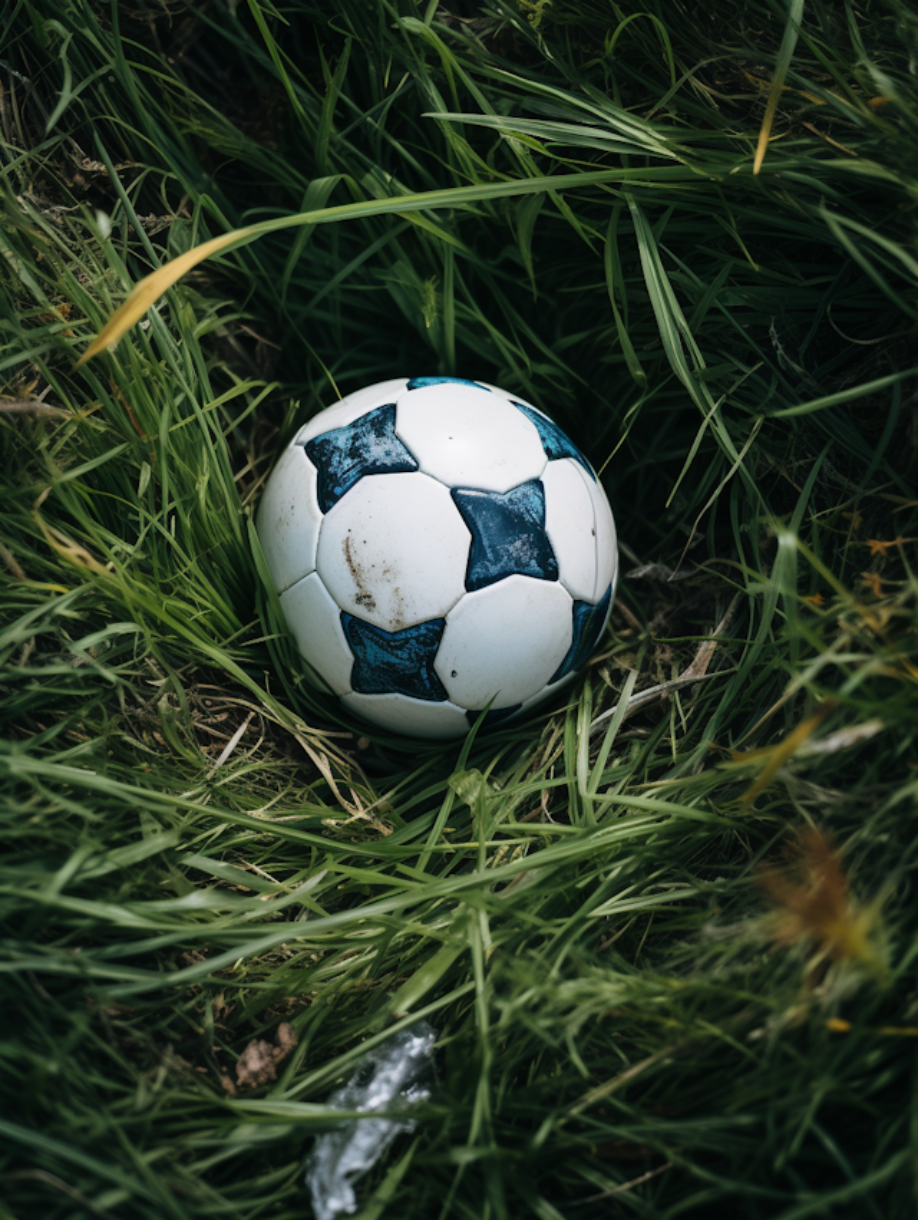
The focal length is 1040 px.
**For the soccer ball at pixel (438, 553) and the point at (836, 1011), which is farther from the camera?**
soccer ball at pixel (438, 553)

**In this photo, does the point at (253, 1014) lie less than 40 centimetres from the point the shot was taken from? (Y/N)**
N

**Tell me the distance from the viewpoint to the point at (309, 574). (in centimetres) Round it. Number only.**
64

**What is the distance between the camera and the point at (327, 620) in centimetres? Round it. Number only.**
63

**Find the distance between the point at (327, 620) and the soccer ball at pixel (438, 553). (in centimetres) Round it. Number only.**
8

